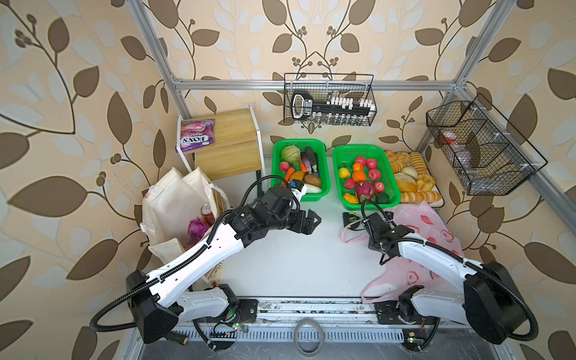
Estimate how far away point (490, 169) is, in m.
0.744
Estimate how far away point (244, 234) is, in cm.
47.1
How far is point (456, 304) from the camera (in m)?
0.502
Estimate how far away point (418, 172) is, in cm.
108.6
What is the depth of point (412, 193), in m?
1.027
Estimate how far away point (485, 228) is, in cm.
83.8
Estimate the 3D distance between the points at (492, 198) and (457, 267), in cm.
48.6
